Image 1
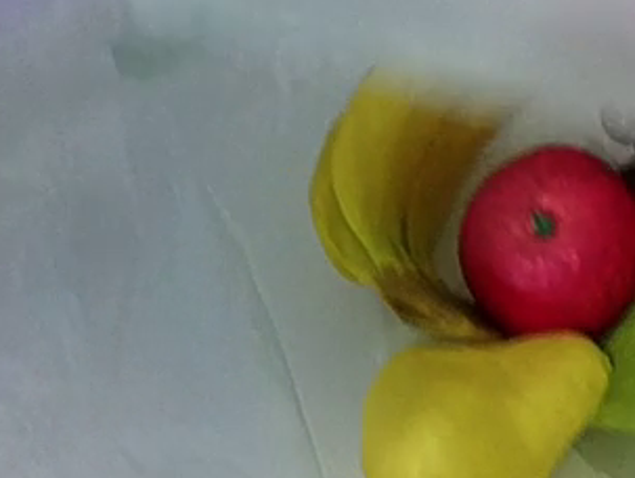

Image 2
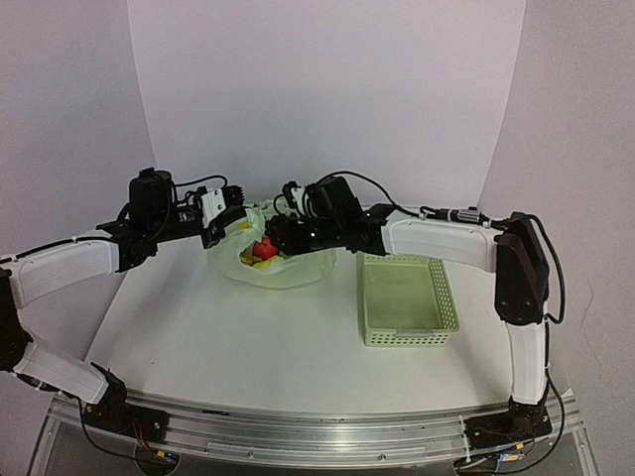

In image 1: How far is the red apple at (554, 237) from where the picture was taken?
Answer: 23.6cm
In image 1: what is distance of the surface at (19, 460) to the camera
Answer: 35.6cm
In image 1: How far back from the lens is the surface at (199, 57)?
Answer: 45.3cm
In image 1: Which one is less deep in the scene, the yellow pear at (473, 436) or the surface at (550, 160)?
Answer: the yellow pear at (473, 436)
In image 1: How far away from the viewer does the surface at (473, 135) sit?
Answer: 31.7cm
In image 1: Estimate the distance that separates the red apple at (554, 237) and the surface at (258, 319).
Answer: 15.7cm
